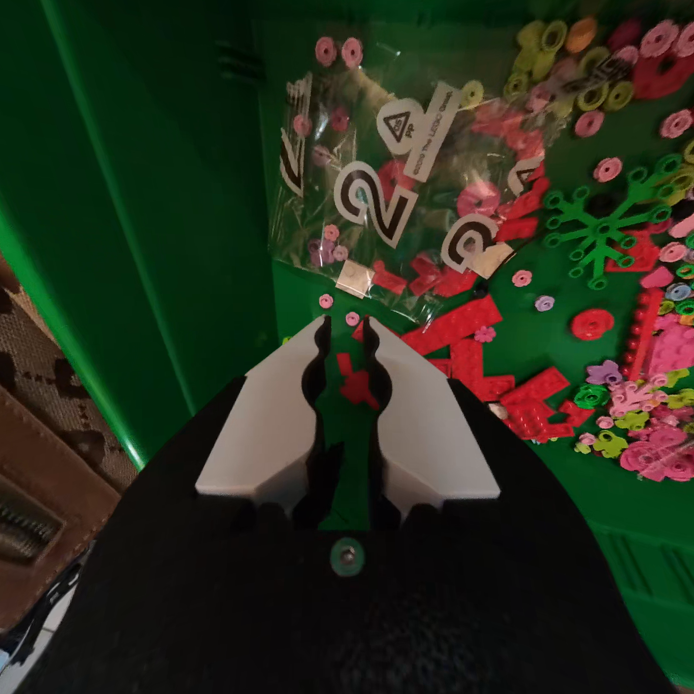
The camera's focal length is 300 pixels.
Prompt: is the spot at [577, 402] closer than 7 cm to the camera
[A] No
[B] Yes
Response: A

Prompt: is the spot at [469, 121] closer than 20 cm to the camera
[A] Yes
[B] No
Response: A

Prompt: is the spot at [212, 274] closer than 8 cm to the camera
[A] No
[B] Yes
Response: A

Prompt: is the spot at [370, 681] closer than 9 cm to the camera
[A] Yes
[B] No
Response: A

